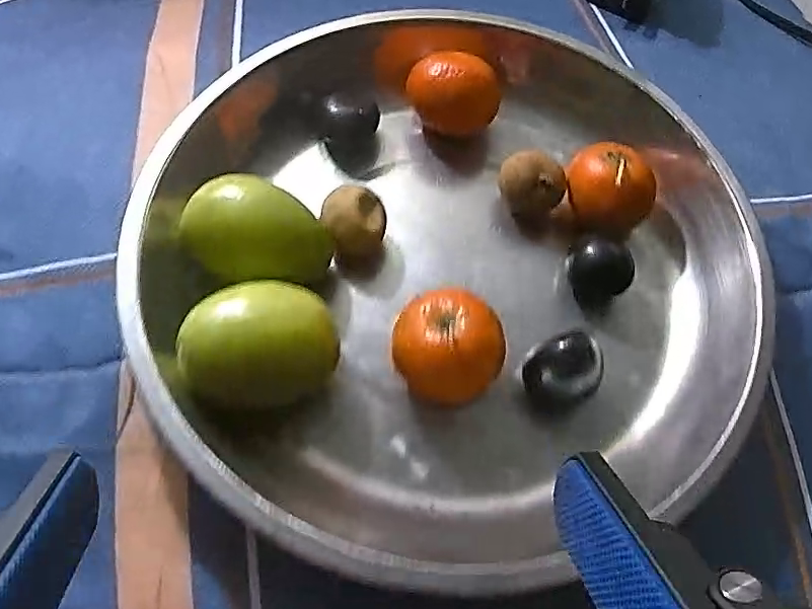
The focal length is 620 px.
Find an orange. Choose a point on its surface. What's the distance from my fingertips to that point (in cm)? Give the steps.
Where the fingertips would meet: pixel (327, 460), depth ≈ 12.9 cm
Orange: pixel (449, 344), depth ≈ 18.3 cm
Forward = object depth - fingertip depth = 18.3 - 12.9 = 5.4 cm
Right of the fingertips ≈ 3.7 cm
Down from the fingertips ≈ -2.0 cm
Total distance = sqrt(forward^2 + right^2 + down^2) = sqrt(5.4^2 + 3.7^2 + (-2.0)^2) = 6.8 cm
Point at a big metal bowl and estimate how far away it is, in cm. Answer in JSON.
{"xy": [721, 242], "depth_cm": 20.4}
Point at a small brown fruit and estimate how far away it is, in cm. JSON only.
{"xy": [530, 184], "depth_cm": 22.4}
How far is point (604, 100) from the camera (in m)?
0.243
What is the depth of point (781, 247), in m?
0.225
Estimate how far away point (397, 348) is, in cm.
19.4
